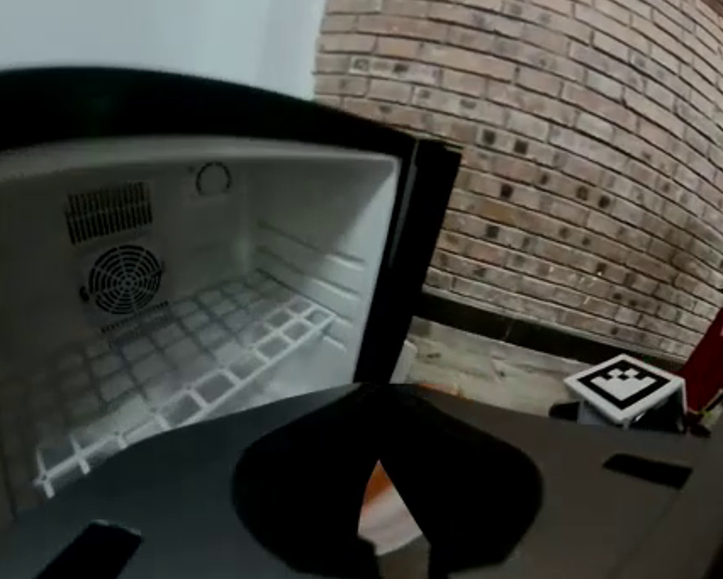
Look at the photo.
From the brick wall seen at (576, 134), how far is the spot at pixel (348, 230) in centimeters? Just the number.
64.2

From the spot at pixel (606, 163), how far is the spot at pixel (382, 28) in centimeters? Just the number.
66.9

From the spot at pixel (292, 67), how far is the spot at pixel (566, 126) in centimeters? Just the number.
69.4

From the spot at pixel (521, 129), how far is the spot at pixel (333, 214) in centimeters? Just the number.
55.6

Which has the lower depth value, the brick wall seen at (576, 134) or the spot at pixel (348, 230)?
spot at pixel (348, 230)

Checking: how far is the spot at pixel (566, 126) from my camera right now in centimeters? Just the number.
43.8

